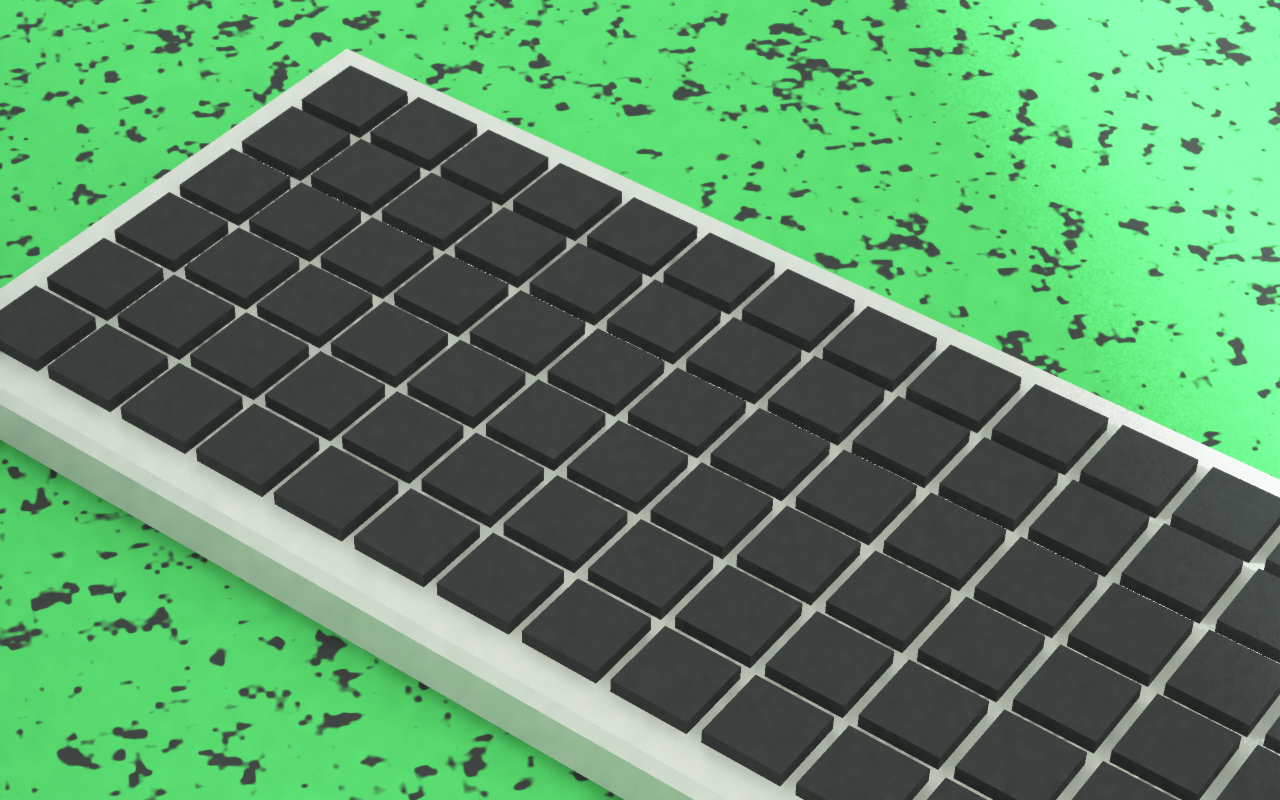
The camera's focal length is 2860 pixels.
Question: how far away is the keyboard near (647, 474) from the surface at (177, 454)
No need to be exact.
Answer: About 3in, straight-line.

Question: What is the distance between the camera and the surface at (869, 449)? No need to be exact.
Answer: 21in, roughly.

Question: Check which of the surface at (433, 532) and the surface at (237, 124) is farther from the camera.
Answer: The surface at (237, 124) is further away.

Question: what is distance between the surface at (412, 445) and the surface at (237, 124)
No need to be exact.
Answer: I get 5in.

